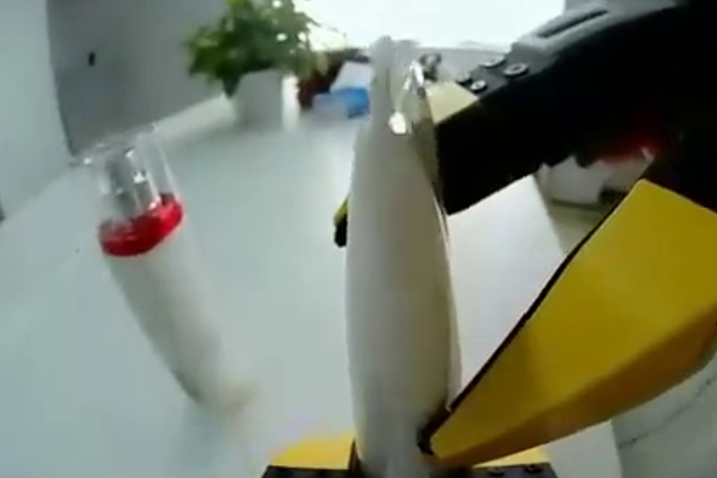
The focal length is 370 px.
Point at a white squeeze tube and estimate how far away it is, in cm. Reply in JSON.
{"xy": [402, 341], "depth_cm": 6.9}
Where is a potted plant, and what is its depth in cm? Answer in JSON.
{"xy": [255, 49], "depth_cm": 67.2}
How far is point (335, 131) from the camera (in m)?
0.673
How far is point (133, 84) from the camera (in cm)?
190.7
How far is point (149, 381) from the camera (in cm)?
21.5
